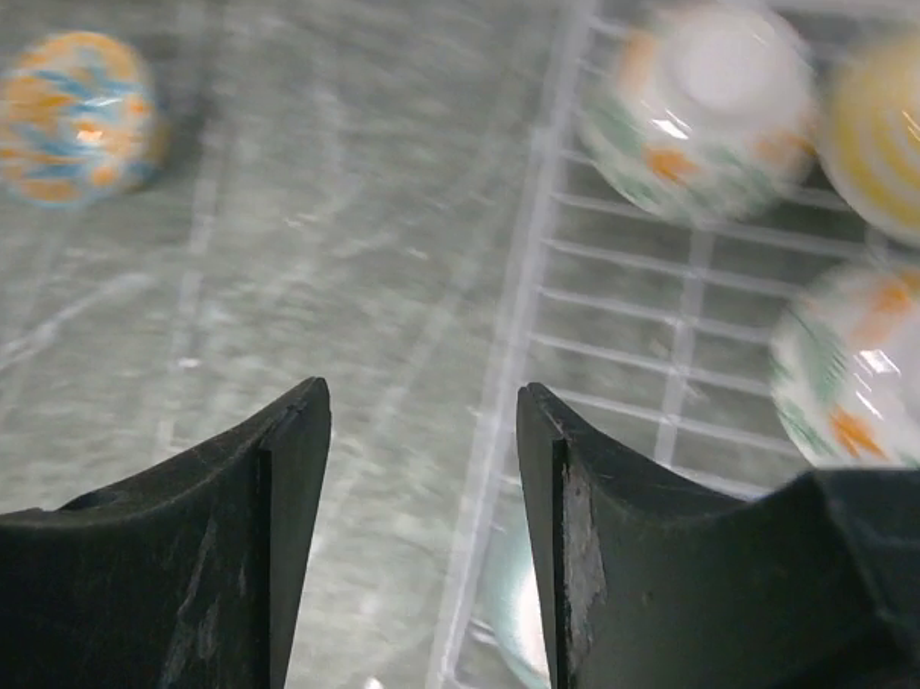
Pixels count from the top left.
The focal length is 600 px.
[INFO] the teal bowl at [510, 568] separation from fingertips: 25 centimetres
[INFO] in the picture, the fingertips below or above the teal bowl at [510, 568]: above
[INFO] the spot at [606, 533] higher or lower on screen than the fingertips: lower
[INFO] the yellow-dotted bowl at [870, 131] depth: 28 centimetres
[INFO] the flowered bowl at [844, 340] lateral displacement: right by 19 centimetres
